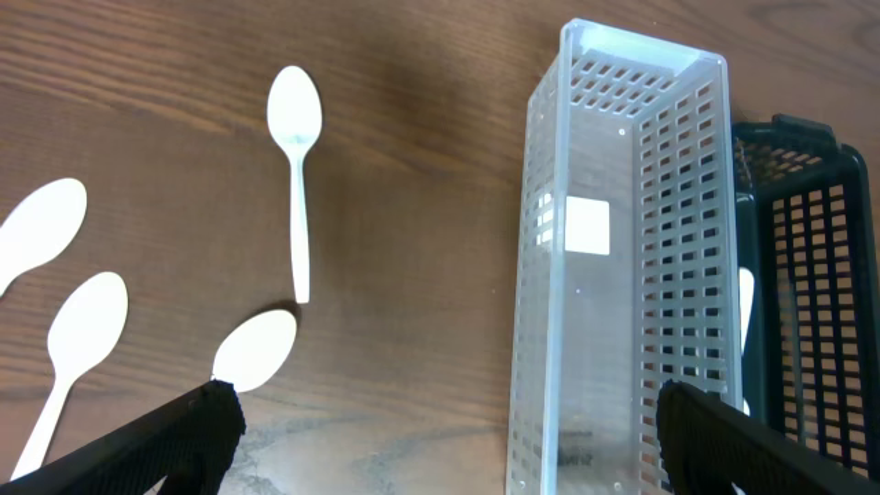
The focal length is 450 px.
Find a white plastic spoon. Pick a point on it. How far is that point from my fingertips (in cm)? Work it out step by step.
Where the fingertips would meet: pixel (439, 406), depth ≈ 9.5 cm
White plastic spoon: pixel (41, 226), depth ≈ 28.1 cm
Ahead = object depth - fingertip depth = 28.1 - 9.5 = 18.6 cm
Right of the fingertips ≈ -25.5 cm
Down from the fingertips ≈ -4.8 cm
Total distance = √(ahead² + right² + down²) = √(18.6² + (-25.5)² + (-4.8)²) = 31.9 cm
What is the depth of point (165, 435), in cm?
7.5
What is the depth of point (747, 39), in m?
0.45
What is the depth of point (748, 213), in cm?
39.7
